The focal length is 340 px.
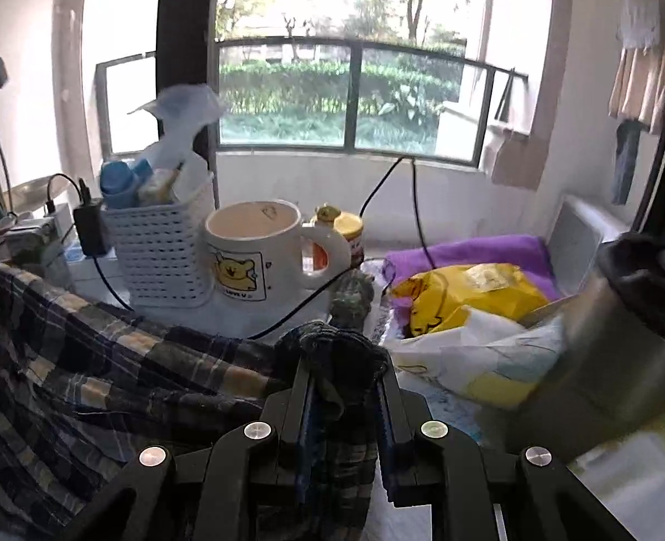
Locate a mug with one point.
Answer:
[254,254]

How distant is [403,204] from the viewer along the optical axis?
1902mm

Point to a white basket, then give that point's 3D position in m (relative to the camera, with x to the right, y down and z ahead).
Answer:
[160, 254], at (-0.167, -0.016, 0.300)

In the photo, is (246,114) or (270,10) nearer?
(270,10)

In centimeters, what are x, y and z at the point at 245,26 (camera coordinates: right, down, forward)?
(-47.7, -130.2, 142.4)

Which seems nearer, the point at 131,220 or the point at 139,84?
the point at 131,220

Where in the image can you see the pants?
(72, 359)

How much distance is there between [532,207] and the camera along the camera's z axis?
178.4 cm

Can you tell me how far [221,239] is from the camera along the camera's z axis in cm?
29.7

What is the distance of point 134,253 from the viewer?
29.7cm

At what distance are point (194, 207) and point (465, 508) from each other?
1.042 feet

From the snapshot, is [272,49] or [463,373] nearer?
[463,373]

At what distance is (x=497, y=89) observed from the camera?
1.623m

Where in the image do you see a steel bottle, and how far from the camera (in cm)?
(624, 343), 10.6 cm

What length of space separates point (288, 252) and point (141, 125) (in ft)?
6.499

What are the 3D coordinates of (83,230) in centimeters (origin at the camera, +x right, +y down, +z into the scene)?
(-32.1, -5.2, 34.8)

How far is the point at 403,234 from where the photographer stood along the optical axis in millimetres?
1990

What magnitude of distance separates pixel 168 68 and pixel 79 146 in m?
1.931

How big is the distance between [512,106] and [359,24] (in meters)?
1.020

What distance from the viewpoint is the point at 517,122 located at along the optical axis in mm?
1655

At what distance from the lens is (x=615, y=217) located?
4.340ft
